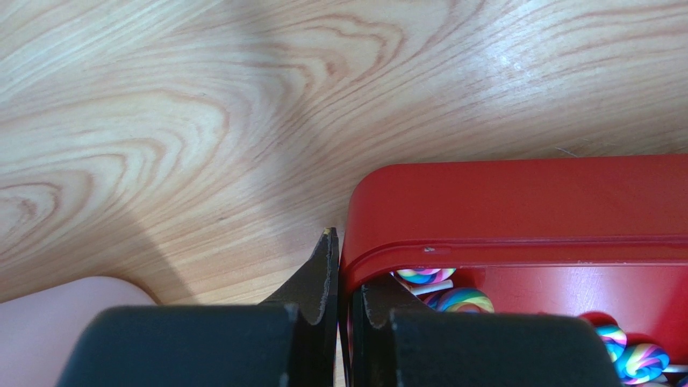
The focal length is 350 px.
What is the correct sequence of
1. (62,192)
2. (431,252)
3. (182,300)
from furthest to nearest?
(182,300)
(62,192)
(431,252)

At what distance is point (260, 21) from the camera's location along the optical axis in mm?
119

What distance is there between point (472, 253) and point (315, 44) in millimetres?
87

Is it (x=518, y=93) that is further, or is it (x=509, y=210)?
(x=518, y=93)

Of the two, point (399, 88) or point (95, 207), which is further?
point (95, 207)

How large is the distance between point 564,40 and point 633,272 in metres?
0.106

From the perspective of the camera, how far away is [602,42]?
0.121m

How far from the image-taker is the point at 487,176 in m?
0.124

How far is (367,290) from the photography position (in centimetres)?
8.5

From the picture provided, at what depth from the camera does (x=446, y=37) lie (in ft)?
0.396

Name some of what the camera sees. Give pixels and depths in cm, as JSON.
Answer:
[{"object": "red tray", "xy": [517, 201], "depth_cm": 10.8}]

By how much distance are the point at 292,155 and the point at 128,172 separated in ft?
0.232

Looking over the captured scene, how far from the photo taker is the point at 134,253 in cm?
16.7

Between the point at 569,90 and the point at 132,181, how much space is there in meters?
0.179

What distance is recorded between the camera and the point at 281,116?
0.135 meters

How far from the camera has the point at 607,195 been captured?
108 mm

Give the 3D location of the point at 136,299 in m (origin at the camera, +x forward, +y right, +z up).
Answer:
(0.167, -0.103, -0.050)

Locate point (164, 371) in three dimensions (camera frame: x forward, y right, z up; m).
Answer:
(0.030, -0.016, -0.015)
